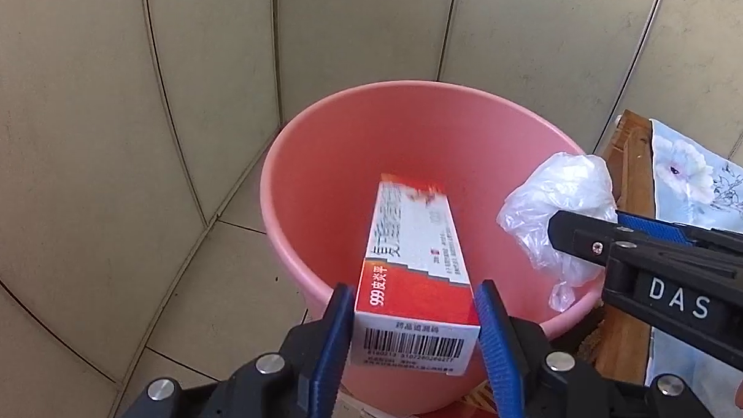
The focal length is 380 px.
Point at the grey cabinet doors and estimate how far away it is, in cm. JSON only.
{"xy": [204, 26], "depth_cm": 50.1}
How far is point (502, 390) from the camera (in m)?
0.082
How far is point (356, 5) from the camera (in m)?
0.692
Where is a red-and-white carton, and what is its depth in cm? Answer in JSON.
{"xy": [412, 265], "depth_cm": 13.8}
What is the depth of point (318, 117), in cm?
25.3
